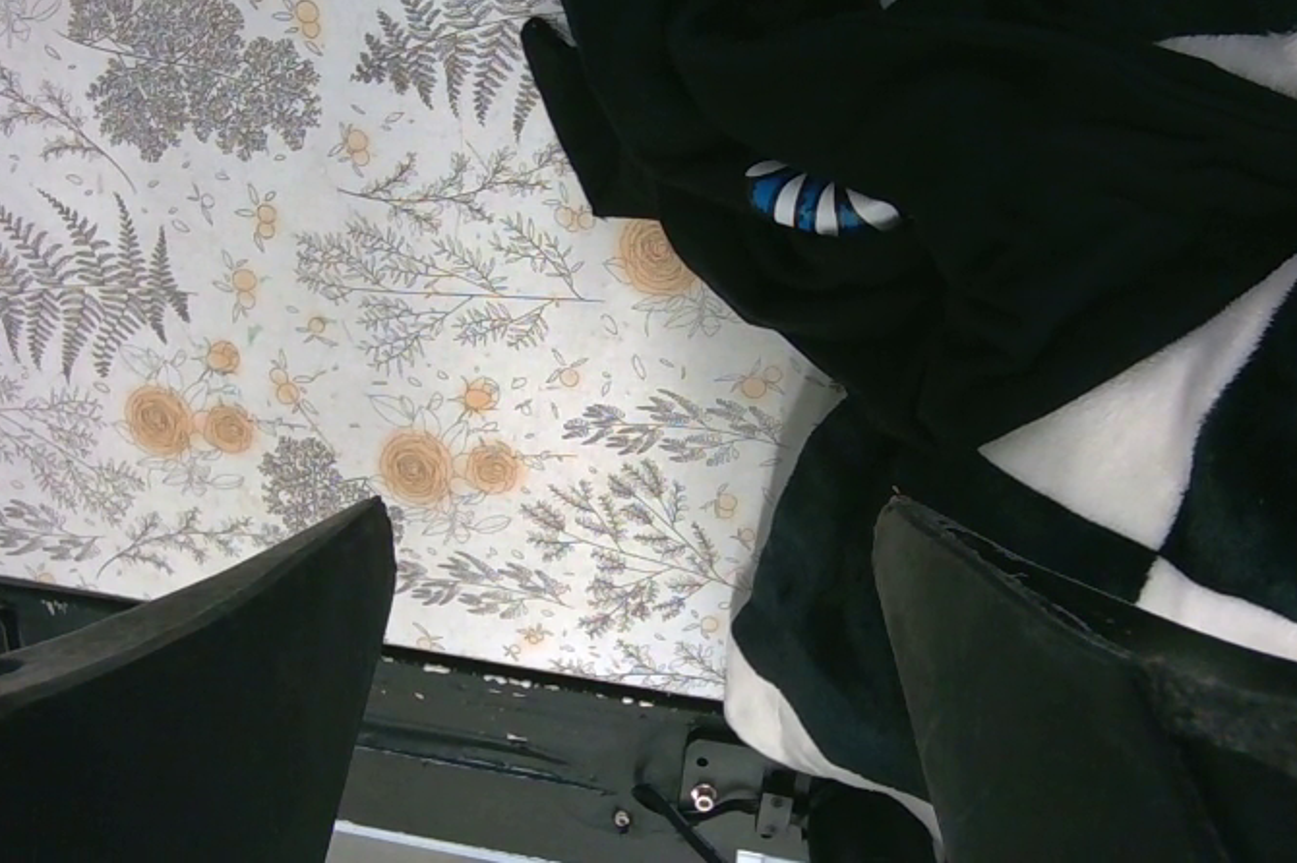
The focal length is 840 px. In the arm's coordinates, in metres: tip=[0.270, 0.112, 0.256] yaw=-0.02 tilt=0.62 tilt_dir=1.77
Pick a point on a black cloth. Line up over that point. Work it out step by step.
Black cloth: pixel (1104, 180)
Going straight down, the gripper lands at: (720, 302)
Offset right in the picture: about 0.107 m
Offset up in the picture: about 0.056 m
Picture right, in the arm's axes = (cos(yaw), sin(yaw)) = (cos(-0.02), sin(-0.02)) = (1.000, -0.020)
Picture up, in the arm's axes = (-sin(yaw), cos(yaw)) = (0.020, 1.000)
Move = offset right * picture right + offset up * picture up = 0.107 * (1.000, -0.020) + 0.056 * (0.020, 1.000) = (0.108, 0.054) m
New position = tip + move = (0.270, 0.112) + (0.108, 0.054) = (0.378, 0.166) m
Distance to move = sqrt(0.108^2 + 0.054^2) = 0.121 m
Lined up before the move (within 0.02 m)? 0.121 >= 0.02, so no
